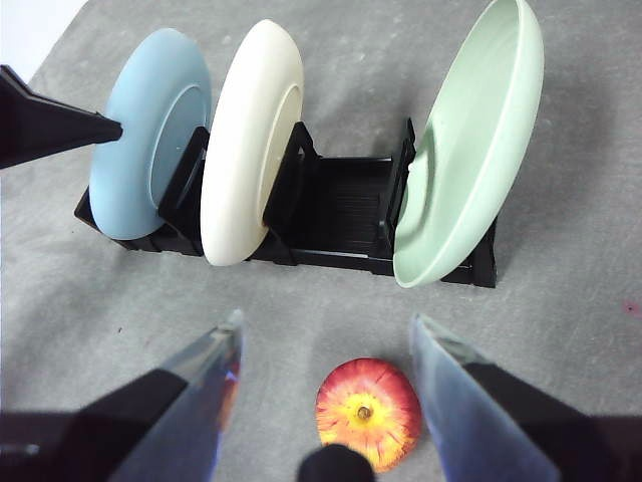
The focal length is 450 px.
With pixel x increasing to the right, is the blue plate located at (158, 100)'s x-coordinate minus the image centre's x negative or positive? negative
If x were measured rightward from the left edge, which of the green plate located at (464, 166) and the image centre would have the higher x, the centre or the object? the object
